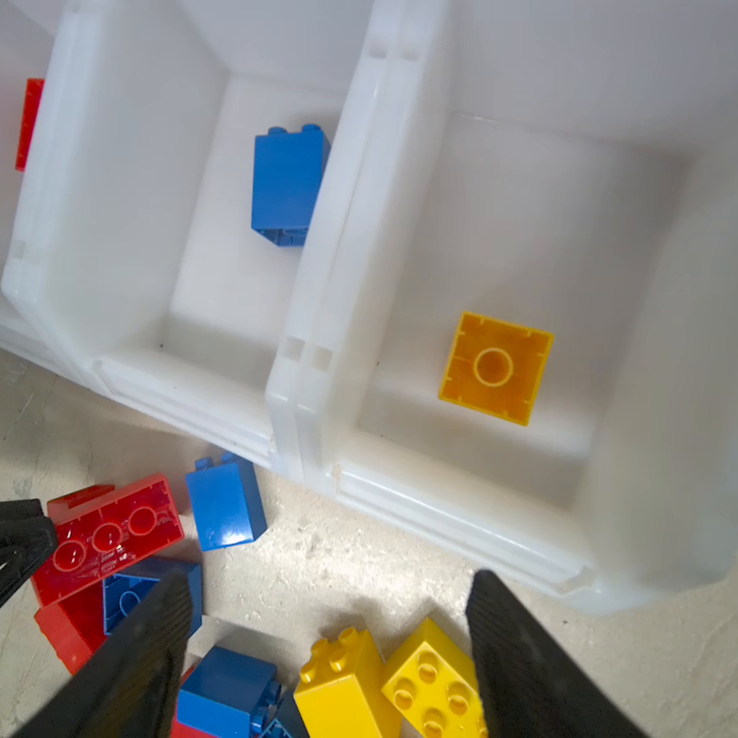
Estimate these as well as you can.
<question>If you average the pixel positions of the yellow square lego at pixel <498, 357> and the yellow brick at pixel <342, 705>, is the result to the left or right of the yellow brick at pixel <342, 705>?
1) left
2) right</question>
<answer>2)</answer>
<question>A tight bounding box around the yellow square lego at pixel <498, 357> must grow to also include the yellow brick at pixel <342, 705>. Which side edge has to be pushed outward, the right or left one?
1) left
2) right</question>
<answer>1)</answer>
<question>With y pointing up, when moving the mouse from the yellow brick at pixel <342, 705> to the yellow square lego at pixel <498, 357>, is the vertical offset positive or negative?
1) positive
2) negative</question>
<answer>1)</answer>
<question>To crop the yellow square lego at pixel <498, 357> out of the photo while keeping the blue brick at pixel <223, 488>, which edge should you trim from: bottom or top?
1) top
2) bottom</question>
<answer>1)</answer>
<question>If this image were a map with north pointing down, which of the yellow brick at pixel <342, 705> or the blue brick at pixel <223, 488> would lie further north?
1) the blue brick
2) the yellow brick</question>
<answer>2)</answer>
